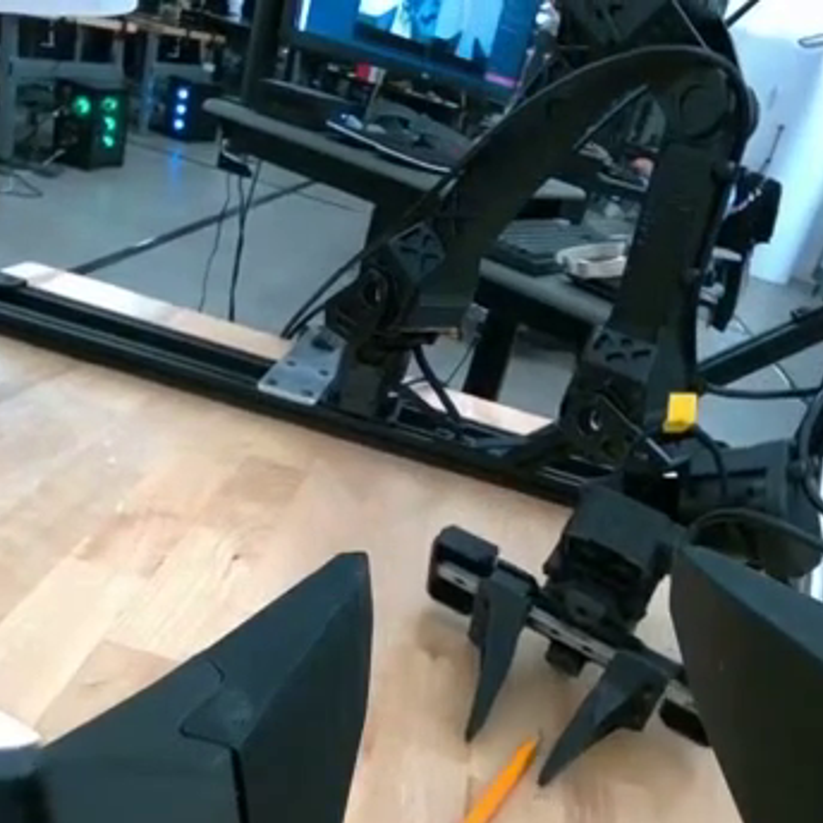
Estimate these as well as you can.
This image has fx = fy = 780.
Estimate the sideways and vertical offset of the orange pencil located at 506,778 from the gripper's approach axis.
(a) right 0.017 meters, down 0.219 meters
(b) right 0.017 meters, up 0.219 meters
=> (a) right 0.017 meters, down 0.219 meters
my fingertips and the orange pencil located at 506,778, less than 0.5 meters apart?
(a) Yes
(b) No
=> (a) Yes
